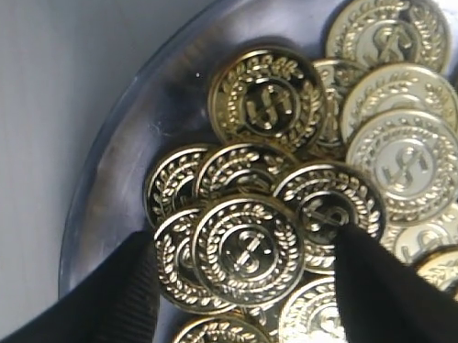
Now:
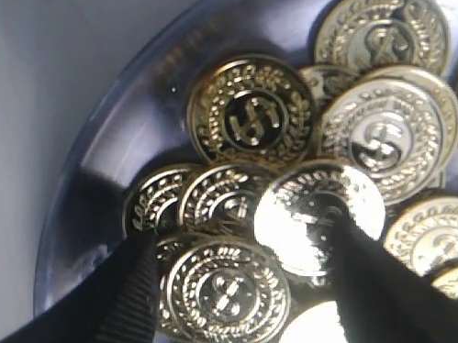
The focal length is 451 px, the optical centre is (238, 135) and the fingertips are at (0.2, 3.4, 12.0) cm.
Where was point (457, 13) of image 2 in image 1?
[457, 17]
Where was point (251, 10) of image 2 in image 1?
[270, 6]
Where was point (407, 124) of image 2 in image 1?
[410, 119]
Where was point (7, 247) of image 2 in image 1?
[36, 217]
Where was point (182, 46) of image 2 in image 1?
[206, 36]
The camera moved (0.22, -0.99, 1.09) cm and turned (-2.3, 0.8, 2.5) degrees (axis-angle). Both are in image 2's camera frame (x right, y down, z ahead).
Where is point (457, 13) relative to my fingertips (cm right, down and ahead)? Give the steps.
Same point in image 1: (457, 17)
Lens distortion: small
Corrected for the turn = (457, 17) rotated by (2.3, -0.8, -2.5) degrees = (446, -11)
Shift in y = -11 - 13 = -24 px
Pixels from centre = -11 - 135 = -146 px
Depth = (focal length * move down - pixels from centre * move ahead) / shift = (451 * (-0.99) - (-146) * 1.09) / (-24) = (-446.49 - (-159.14)) / (-24) = -287.35 / (-24) = 12.0 cm
Right of the camera = (x - centre x) * depth / focal length = (457 - 238) * 12.0 / 451 = 5.8 cm
Down from the camera = (y - centre y) * depth / focal length = (13 - 135) * 12.0 / 451 = -3.2 cm
From the fingertips = (right, down, depth) - fingertips = (5.8, -3.2, 12.0) - (0.2, 3.4, 12.0) = (5.6, -6.6, 0.0) cm
Would the fingertips close on that exact spot? no
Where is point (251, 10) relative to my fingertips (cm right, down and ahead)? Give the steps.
Same point in image 1: (270, 6)
Lens distortion: small
Corrected for the turn = (270, 6) rotated by (2.3, -0.8, -2.5) degrees = (258, -15)
Shift in y = -15 - 10 = -25 px
Pixels from centre = -15 - 135 = -150 px
Depth = (focal length * move down - pixels from centre * move ahead) / shift = (451 * (-0.99) - (-150) * 1.09) / (-25) = (-446.49 - (-163.5)) / (-25) = -282.99 / (-25) = 11.3 cm
Right of the camera = (x - centre x) * depth / focal length = (251 - 238) * 11.3 / 451 = 0.3 cm
Down from the camera = (y - centre y) * depth / focal length = (10 - 135) * 11.3 / 451 = -3.1 cm
From the fingertips = (right, down, depth) - fingertips = (0.3, -3.1, 11.3) - (0.2, 3.4, 12.0) = (0.1, -6.5, -0.7) cm
Would the fingertips close on that exact spot? no
